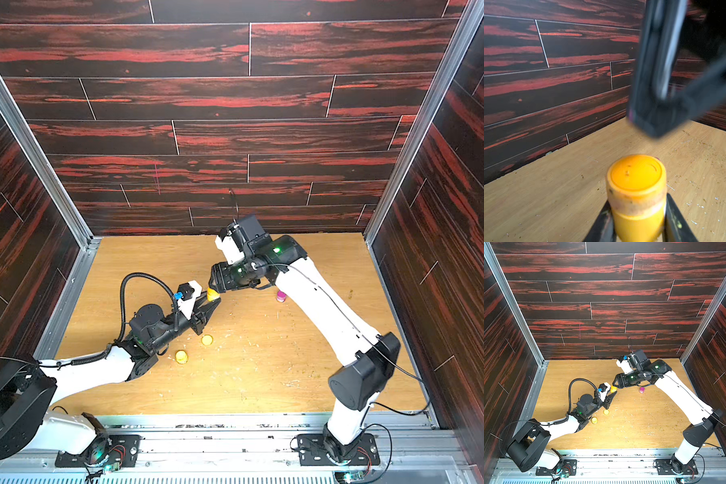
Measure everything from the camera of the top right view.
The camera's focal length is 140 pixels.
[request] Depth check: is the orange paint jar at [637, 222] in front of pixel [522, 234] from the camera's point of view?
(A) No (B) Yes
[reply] B
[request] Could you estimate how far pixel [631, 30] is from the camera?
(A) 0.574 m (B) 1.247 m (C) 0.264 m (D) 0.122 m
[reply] A
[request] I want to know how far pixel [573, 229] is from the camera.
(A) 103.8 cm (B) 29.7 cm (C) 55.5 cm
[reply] B
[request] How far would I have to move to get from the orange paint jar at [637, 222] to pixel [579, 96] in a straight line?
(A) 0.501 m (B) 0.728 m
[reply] A
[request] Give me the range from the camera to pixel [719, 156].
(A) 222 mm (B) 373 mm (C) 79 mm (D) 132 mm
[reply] B
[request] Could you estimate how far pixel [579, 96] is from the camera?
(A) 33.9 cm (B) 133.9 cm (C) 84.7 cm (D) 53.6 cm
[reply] D
